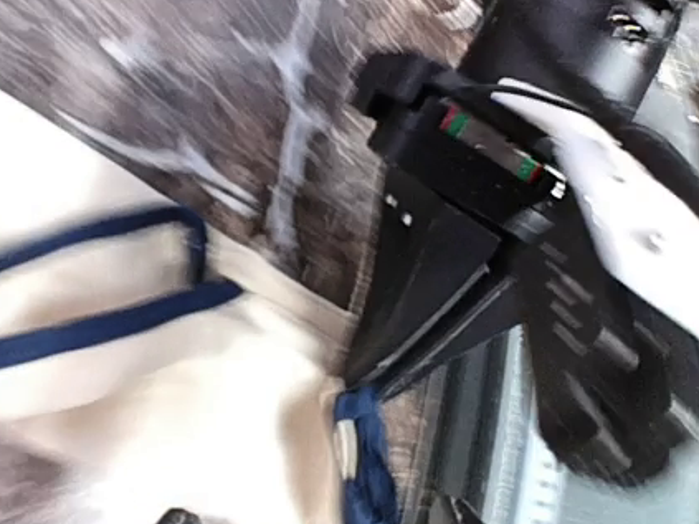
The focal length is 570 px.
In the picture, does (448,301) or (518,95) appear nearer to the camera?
(518,95)

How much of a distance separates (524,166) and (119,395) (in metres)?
0.130

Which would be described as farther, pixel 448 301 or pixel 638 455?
pixel 448 301

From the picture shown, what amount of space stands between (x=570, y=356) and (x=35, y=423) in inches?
5.28

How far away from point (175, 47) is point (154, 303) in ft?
0.305

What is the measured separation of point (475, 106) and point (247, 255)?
0.094 metres

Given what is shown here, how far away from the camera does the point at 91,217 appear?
0.157 metres

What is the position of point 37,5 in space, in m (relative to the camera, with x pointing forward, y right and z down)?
(0.151, -0.101, -0.083)

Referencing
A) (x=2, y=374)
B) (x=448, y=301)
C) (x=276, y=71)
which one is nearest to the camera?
(x=2, y=374)

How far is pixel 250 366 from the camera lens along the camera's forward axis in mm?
179

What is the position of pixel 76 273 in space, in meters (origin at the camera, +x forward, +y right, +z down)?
(0.151, -0.079, 0.004)

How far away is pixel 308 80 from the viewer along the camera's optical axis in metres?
0.228

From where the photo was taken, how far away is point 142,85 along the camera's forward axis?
0.175 metres

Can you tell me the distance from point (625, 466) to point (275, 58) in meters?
0.193

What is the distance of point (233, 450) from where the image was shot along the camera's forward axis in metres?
0.170

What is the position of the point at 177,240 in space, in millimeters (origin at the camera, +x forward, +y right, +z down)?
(175, -55, -7)

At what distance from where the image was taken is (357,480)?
0.555 feet

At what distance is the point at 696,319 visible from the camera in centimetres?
8.1

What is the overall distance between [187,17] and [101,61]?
4.2cm

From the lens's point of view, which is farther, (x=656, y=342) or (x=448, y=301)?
(x=448, y=301)

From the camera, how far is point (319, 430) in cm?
18.1

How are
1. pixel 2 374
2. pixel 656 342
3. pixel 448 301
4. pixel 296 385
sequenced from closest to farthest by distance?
pixel 656 342
pixel 2 374
pixel 448 301
pixel 296 385

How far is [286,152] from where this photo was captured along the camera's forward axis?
0.213 metres
